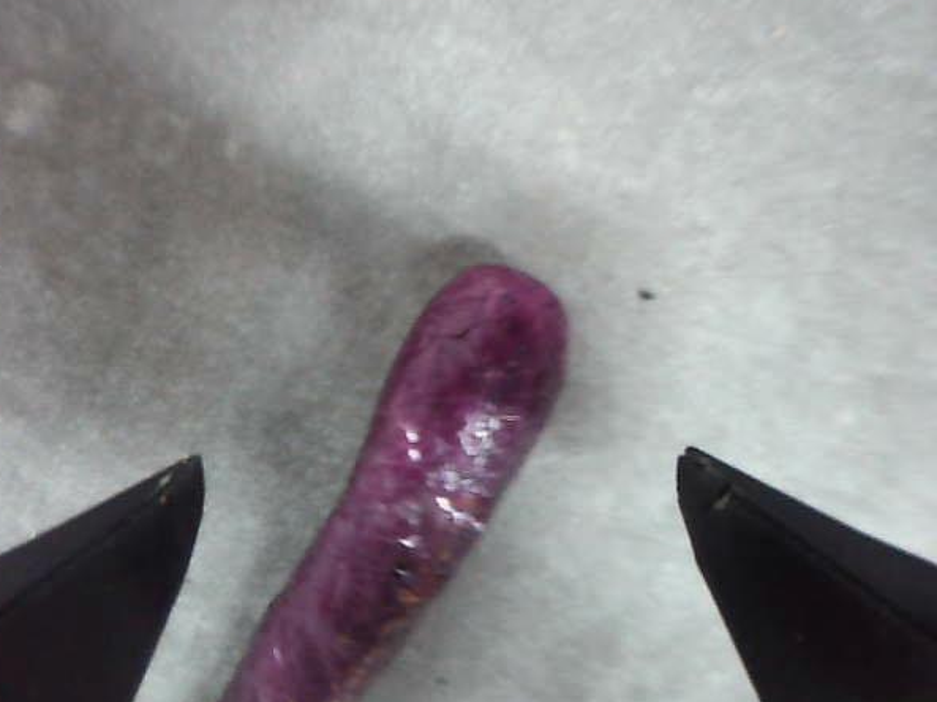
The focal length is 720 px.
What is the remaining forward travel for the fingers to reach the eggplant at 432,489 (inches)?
roughly 0.9 in
